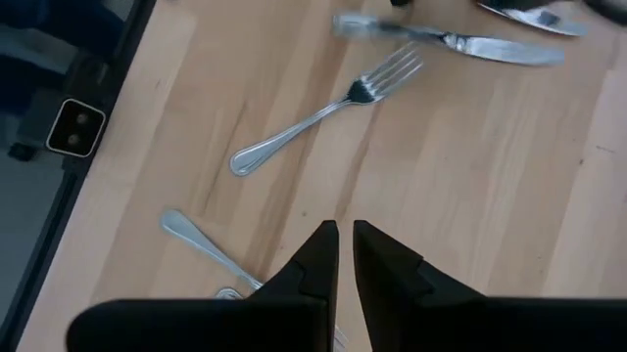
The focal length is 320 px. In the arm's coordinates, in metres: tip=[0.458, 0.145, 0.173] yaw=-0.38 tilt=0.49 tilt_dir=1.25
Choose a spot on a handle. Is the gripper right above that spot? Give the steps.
Handle: pixel (251, 156)
Spot straight below the gripper: (332, 223)
Offset right in the image ≈ -0.071 m
Offset up in the image ≈ 0.058 m
Image right, in the arm's axes = (cos(yaw), sin(yaw)) = (cos(-0.38), sin(-0.38)) = (0.929, -0.371)
Image up, in the arm's axes = (-sin(yaw), cos(yaw)) = (0.371, 0.929)
Move = offset right · image right + offset up · image up = -0.071 · (0.929, -0.371) + 0.058 · (0.371, 0.929) = (-0.044, 0.080) m
Goal = tip + move = (0.458, 0.145) + (-0.044, 0.080) = (0.414, 0.225) m
Length of the move = √((-0.044)² + 0.080²) = 0.091 m
Lined up (within 0.02 m)? 0.091 ≥ 0.02, so no
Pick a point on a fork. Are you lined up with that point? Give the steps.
Fork: pixel (377, 82)
Spot straight below the gripper: (332, 223)
Offset right in the image ≈ 0.042 m
Offset up in the image ≈ 0.128 m
Image right, in the arm's axes = (cos(yaw), sin(yaw)) = (cos(-0.38), sin(-0.38)) = (0.929, -0.371)
Image up, in the arm's axes = (-sin(yaw), cos(yaw)) = (0.371, 0.929)
Move = offset right · image right + offset up · image up = 0.042 · (0.929, -0.371) + 0.128 · (0.371, 0.929) = (0.087, 0.103) m
Goal = tip + move = (0.458, 0.145) + (0.087, 0.103) = (0.545, 0.248) m
Length of the move = √(0.087² + 0.103²) = 0.135 m
Lined up (within 0.02 m)? 0.135 ≥ 0.02, so no
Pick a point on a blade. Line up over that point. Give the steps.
Blade: pixel (486, 48)
Spot straight below the gripper: (332, 223)
Offset right in the image ≈ 0.145 m
Offset up in the image ≈ 0.161 m
Image right, in the arm's axes = (cos(yaw), sin(yaw)) = (cos(-0.38), sin(-0.38)) = (0.929, -0.371)
Image up, in the arm's axes = (-sin(yaw), cos(yaw)) = (0.371, 0.929)
Move = offset right · image right + offset up · image up = 0.145 · (0.929, -0.371) + 0.161 · (0.371, 0.929) = (0.194, 0.096) m
Goal = tip + move = (0.458, 0.145) + (0.194, 0.096) = (0.652, 0.241) m
Length of the move = √(0.194² + 0.096²) = 0.216 m
Lined up already (within 0.02 m)? 0.216 ≥ 0.02, so no
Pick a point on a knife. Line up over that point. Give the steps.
Knife: pixel (354, 25)
Spot straight below the gripper: (332, 223)
Offset right in the image ≈ 0.021 m
Offset up in the image ≈ 0.182 m
Image right, in the arm's axes = (cos(yaw), sin(yaw)) = (cos(-0.38), sin(-0.38)) = (0.929, -0.371)
Image up, in the arm's axes = (-sin(yaw), cos(yaw)) = (0.371, 0.929)
Move = offset right · image right + offset up · image up = 0.021 · (0.929, -0.371) + 0.182 · (0.371, 0.929) = (0.087, 0.161) m
Goal = tip + move = (0.458, 0.145) + (0.087, 0.161) = (0.545, 0.306) m
Length of the move = √(0.087² + 0.161²) = 0.183 m
Lined up already (within 0.02 m)? 0.183 ≥ 0.02, so no
